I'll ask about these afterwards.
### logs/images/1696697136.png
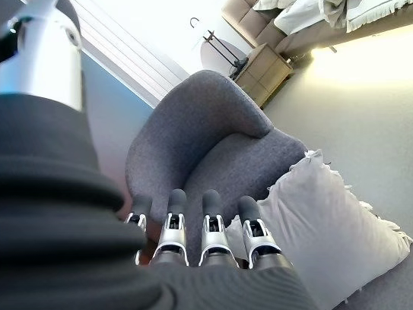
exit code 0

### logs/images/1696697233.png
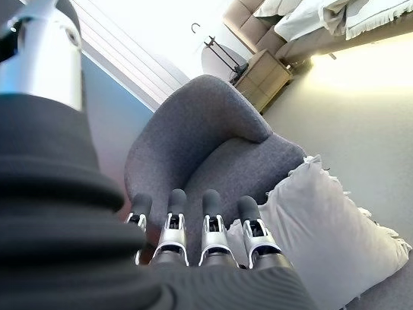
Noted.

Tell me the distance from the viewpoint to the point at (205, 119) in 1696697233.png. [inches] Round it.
45 inches

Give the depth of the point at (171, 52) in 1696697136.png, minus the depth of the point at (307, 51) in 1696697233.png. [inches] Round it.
18 inches

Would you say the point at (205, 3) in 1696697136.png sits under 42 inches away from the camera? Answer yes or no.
no

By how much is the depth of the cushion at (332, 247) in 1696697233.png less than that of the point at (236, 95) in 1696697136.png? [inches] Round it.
11 inches

